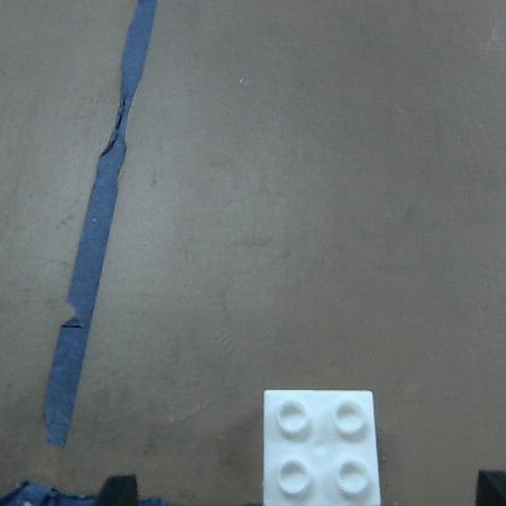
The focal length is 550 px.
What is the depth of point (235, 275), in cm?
19.6
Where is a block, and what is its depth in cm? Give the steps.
Position in the image: (321, 449)
Opposite edges: (264, 449), (376, 449)
Size in the image = 376 − 264 = 112 px
True size ≈ 3.1 cm
Depth = focal length × true size / size in the image = 550 × 3.1 / 112 = 15.2 cm
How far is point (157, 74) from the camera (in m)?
0.232
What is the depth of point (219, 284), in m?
0.195
